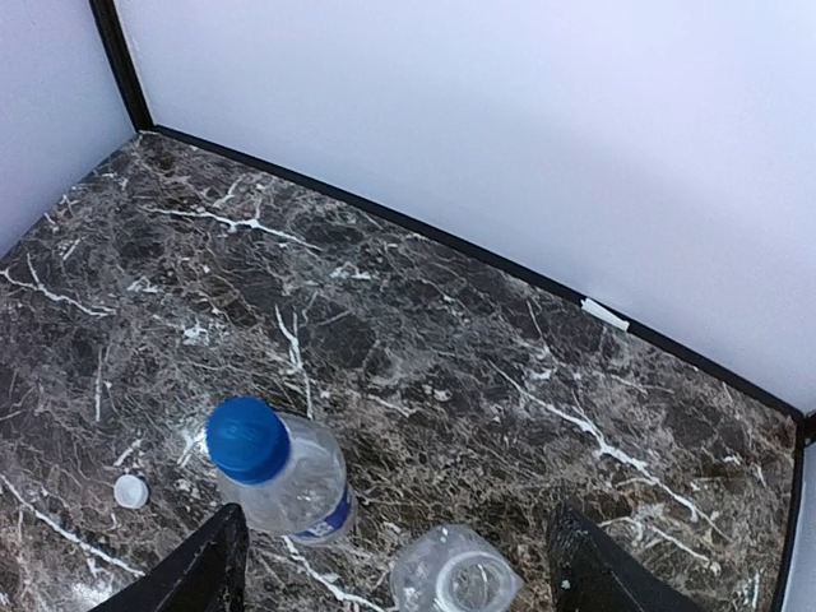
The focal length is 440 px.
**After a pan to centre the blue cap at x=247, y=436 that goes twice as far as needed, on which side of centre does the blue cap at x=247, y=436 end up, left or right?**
right

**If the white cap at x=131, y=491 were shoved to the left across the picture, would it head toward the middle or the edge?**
the edge

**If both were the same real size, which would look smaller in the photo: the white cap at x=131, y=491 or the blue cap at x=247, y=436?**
the white cap

